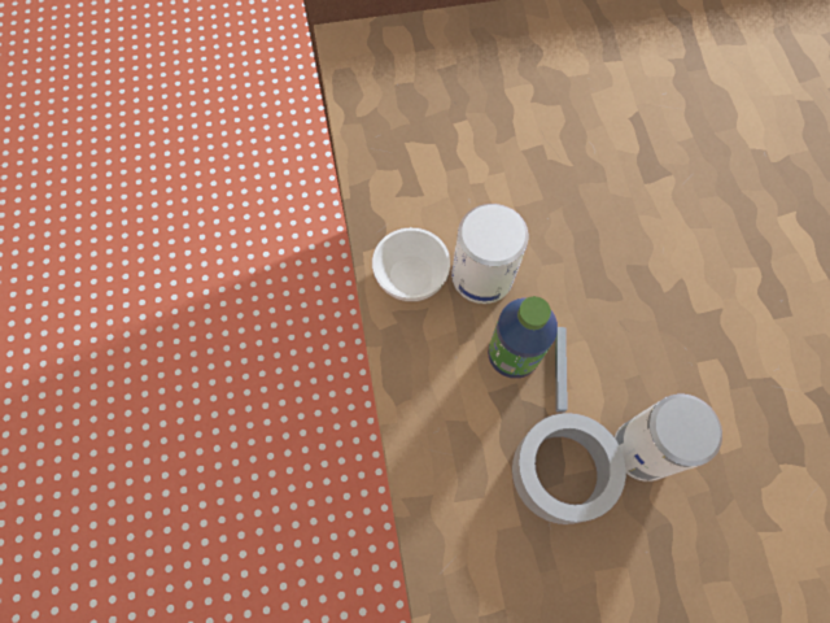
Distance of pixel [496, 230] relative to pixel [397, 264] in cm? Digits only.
15
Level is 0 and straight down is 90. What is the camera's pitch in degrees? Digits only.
68
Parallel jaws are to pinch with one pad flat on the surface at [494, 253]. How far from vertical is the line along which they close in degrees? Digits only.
1
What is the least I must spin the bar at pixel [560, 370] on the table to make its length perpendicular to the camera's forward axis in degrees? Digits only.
86
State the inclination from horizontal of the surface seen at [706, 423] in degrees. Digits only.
0
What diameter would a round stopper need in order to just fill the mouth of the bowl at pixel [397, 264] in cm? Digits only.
8
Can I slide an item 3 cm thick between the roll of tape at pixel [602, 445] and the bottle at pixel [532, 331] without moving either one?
Yes.
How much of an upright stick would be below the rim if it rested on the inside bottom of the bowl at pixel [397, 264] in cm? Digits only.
4
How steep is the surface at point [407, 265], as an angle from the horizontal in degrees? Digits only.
0
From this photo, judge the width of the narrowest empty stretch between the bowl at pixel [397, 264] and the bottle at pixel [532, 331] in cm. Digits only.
8
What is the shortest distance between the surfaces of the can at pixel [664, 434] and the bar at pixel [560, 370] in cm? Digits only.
6
